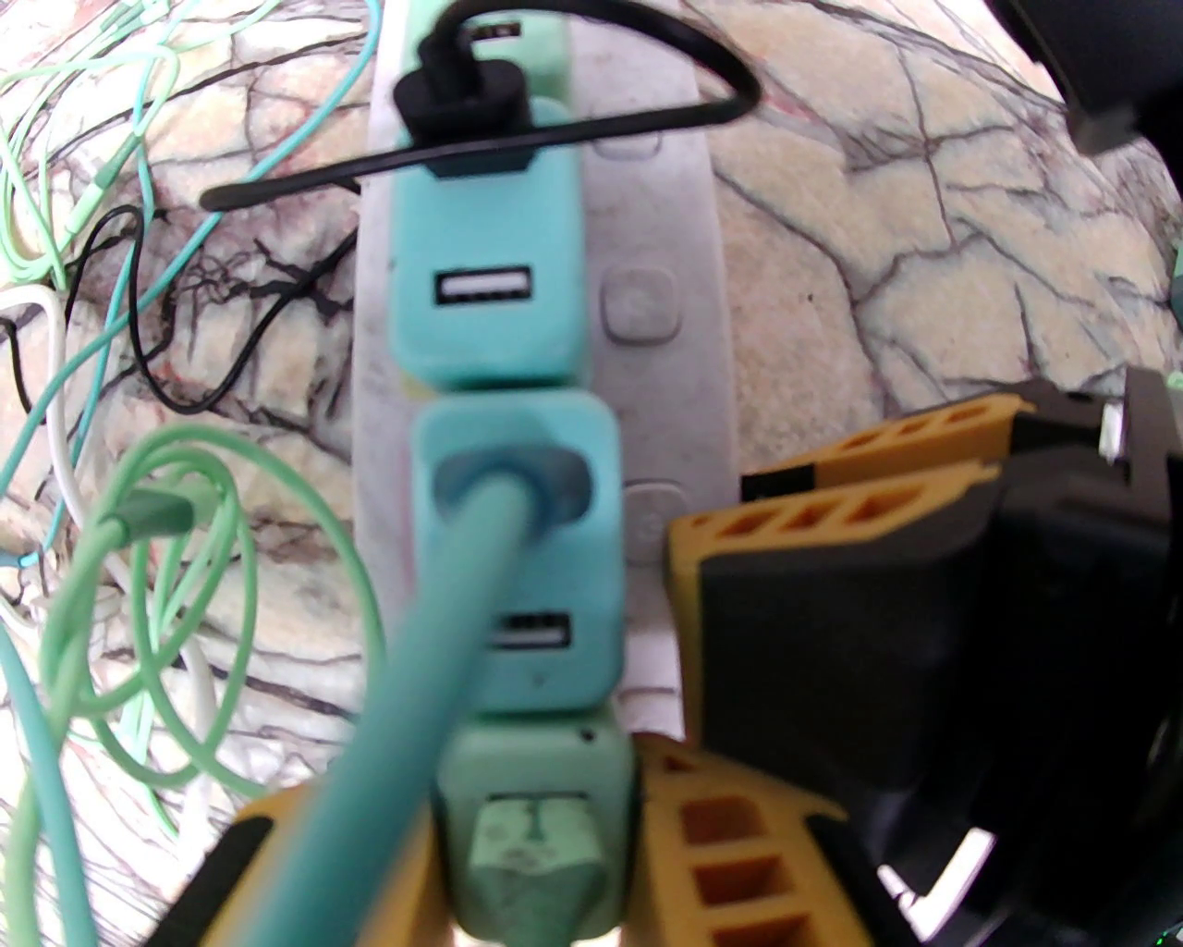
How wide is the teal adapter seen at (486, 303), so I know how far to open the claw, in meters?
About 0.024 m
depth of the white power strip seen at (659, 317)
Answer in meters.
About 0.117 m
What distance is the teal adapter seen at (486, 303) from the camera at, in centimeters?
About 7.3 cm
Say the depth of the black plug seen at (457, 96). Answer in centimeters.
About 6.0 cm
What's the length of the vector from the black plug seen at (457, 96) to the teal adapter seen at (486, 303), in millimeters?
About 26 mm
